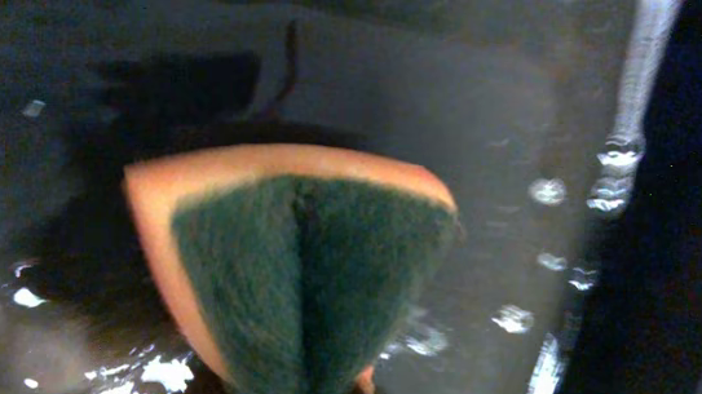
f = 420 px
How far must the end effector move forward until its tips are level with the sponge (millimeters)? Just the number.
14

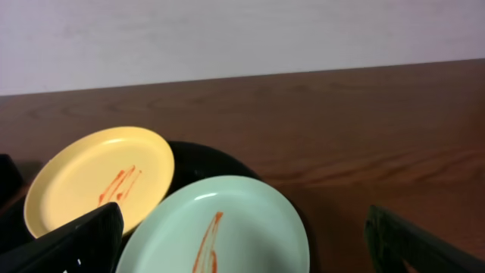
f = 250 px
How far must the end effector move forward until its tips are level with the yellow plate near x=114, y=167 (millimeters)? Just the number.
231

